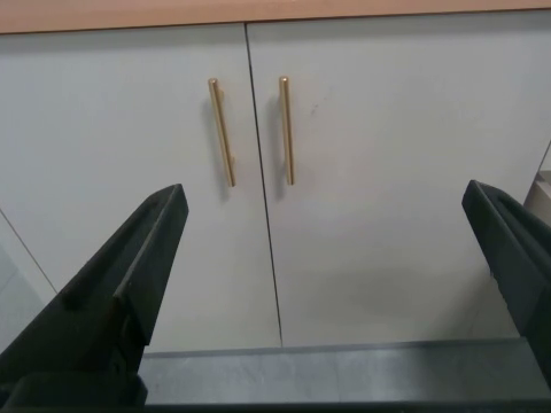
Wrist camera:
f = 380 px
Need depth of the cabinet doors at pixel [394, 252] from the camera.
Depth: 616 millimeters.
Tell me which of pixel [318, 342] and pixel [455, 145] sits nearer to the lens.
Pixel [455, 145] is nearer.
How far is it from pixel [74, 184] over to the cabinet doors at pixel [394, 252]?
Roughly 495 millimeters.
Which of pixel [331, 117] and pixel [105, 199] is at the greater distance from the camera?
Pixel [105, 199] is the more distant one.
Does pixel [74, 184] or pixel [231, 344] sit farther from the camera?
Probably pixel [231, 344].
what depth is pixel [231, 248] at
That's 615 millimeters.
